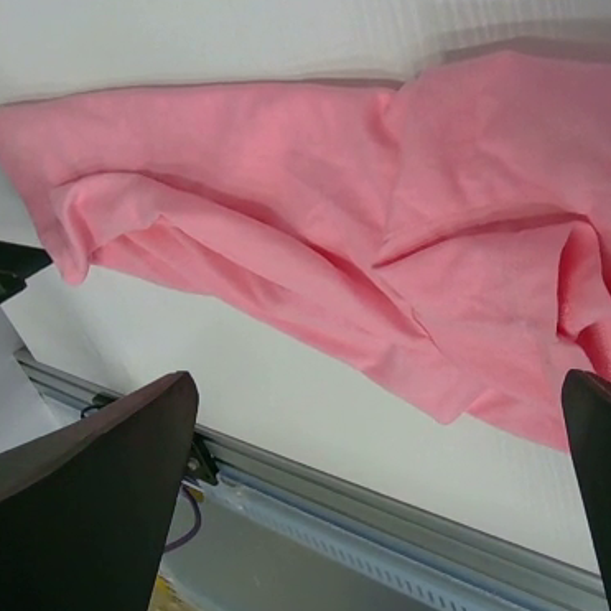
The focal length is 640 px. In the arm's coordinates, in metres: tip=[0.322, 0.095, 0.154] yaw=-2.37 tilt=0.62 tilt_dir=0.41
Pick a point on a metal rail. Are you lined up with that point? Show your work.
Metal rail: at (397, 544)
Going straight down, the gripper lands at: (560, 193)
Offset right in the image ≈ -0.091 m
Offset up in the image ≈ -0.358 m
Image right, in the arm's axes = (cos(yaw), sin(yaw)) = (cos(-2.37), sin(-2.37)) = (-0.717, -0.697)
Image up, in the arm's axes = (-sin(yaw), cos(yaw)) = (0.697, -0.717)
Move = offset right · image right + offset up · image up = -0.091 · (-0.717, -0.697) + (-0.358) · (0.697, -0.717) = (-0.184, 0.320) m
Goal = tip + move = (0.322, 0.095) + (-0.184, 0.320) = (0.138, 0.415) m
Length of the move = √((-0.184)² + 0.320²) = 0.369 m
Lined up (within 0.02 m)? 0.369 ≥ 0.02, so no
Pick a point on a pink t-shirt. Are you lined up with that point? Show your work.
Pink t-shirt: at (511, 256)
Going straight down, the gripper lands at: (560, 193)
Offset right in the image ≈ -0.012 m
Offset up in the image ≈ -0.026 m
Image right, in the arm's axes = (cos(yaw), sin(yaw)) = (cos(-2.37), sin(-2.37)) = (-0.717, -0.697)
Image up, in the arm's axes = (-sin(yaw), cos(yaw)) = (0.697, -0.717)
Move = offset right · image right + offset up · image up = -0.012 · (-0.717, -0.697) + (-0.026) · (0.697, -0.717) = (-0.010, 0.027) m
Goal = tip + move = (0.322, 0.095) + (-0.010, 0.027) = (0.312, 0.122) m
Length of the move = √((-0.010)² + 0.027²) = 0.029 m
Lined up (within 0.02 m)? 0.029 ≥ 0.02, so no
